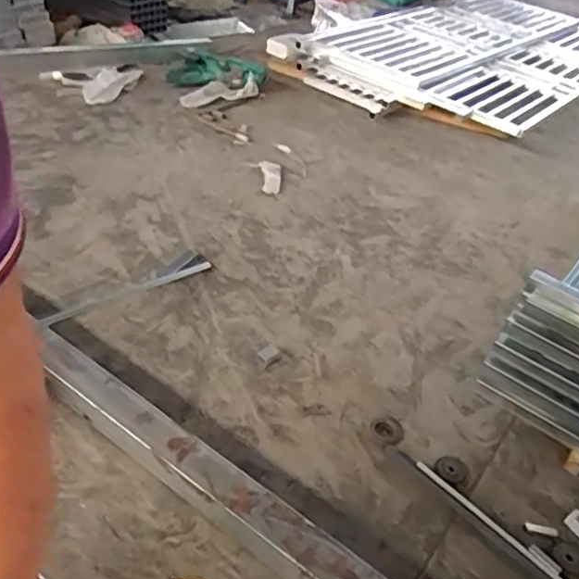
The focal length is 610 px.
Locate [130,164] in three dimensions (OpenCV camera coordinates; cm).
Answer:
(-68.8, -54.0, 260.6)

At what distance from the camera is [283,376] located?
1815mm

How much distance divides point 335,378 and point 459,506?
498 millimetres

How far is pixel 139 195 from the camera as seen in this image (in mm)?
2431

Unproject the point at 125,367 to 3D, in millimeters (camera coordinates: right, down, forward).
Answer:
(-481, 228, 1765)

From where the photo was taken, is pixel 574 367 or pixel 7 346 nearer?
pixel 7 346

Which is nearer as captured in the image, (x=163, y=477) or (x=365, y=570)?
(x=365, y=570)

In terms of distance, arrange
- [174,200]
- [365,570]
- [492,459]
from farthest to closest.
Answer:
[174,200] → [492,459] → [365,570]

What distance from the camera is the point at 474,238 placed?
242.2 cm

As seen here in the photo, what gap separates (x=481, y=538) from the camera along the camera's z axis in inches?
58.19

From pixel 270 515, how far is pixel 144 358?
669 mm

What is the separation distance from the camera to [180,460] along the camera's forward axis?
4.679 ft

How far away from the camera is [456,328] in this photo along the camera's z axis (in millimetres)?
2084

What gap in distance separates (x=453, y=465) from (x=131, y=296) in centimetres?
112.5

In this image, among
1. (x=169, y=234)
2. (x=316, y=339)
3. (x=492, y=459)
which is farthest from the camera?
(x=169, y=234)

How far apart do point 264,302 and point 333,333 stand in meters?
0.259

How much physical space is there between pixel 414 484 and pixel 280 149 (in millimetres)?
1733

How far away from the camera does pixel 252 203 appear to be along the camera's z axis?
8.249ft

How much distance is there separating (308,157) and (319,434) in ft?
5.066

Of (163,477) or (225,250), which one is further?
(225,250)

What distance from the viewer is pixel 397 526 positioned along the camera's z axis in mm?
1487

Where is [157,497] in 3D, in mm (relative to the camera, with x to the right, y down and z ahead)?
(-322, 506, 1462)

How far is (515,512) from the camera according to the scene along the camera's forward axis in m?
1.538
